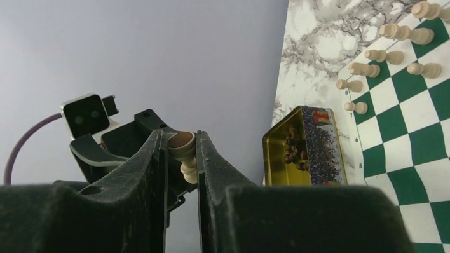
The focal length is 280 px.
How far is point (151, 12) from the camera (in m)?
0.69
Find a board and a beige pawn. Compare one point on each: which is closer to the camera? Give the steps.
Board: at (405, 133), depth ≈ 30.9 cm
Beige pawn: at (429, 71), depth ≈ 28.0 cm
Compare the depths: 28.0 < 30.9
Closer: beige pawn
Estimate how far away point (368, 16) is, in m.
0.39
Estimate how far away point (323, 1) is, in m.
0.51
